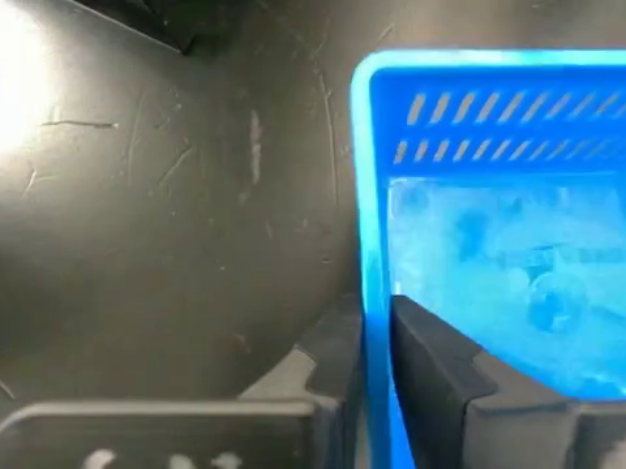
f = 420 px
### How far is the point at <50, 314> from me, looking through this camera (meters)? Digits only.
0.174

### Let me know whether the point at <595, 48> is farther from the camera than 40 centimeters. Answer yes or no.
no

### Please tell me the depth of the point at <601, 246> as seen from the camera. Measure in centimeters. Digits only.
15.9

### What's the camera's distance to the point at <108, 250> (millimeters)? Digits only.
175

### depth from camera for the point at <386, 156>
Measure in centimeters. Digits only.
15.0

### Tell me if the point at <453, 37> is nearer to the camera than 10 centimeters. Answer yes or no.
no

